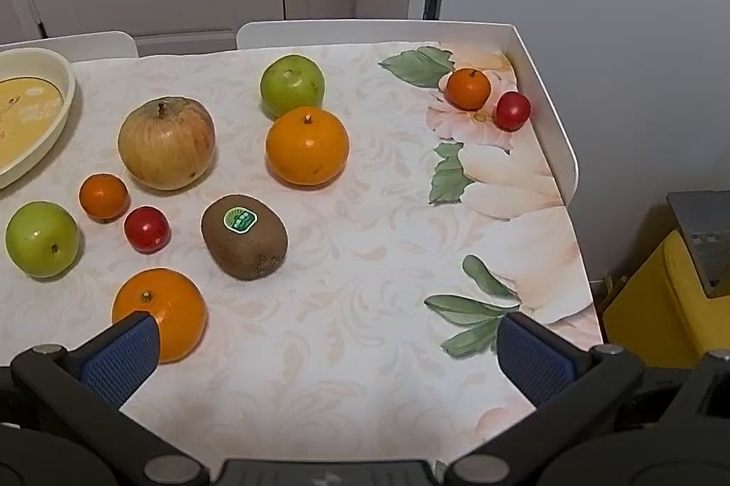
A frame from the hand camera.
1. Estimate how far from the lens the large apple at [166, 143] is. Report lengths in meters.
About 0.35 meters.
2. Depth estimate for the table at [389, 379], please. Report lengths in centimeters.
About 30 centimeters.
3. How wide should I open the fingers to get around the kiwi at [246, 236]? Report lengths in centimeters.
About 5 centimeters.
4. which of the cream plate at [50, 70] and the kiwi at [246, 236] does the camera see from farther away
The cream plate.
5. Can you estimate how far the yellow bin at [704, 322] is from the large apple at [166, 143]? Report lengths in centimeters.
About 80 centimeters.
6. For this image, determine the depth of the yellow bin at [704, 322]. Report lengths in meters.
About 0.65 meters.
